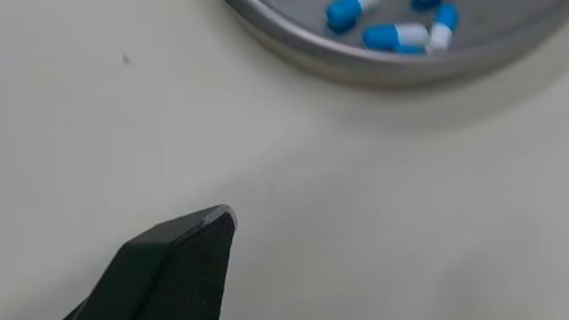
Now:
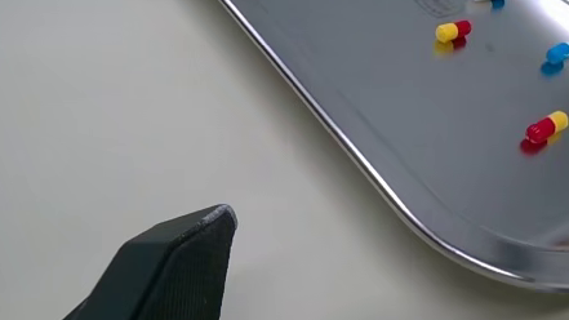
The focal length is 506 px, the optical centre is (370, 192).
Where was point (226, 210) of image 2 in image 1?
on the gripper
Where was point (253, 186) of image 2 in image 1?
out of view
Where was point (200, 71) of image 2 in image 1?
out of view
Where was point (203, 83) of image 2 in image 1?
out of view
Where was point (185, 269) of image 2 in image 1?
on the gripper
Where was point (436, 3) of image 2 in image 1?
out of view
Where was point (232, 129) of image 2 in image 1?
out of view
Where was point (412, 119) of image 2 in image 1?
out of view
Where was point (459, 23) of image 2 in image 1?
out of view
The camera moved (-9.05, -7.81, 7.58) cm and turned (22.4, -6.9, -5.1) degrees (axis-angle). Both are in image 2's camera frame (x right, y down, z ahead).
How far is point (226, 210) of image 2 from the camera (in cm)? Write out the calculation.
In image 1: it moves with the camera, so can't triangulate
Estimated depth: about 9.9 cm
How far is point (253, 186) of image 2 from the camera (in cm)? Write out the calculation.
In image 1: out of view, so can't triangulate
Estimated depth: about 15.4 cm
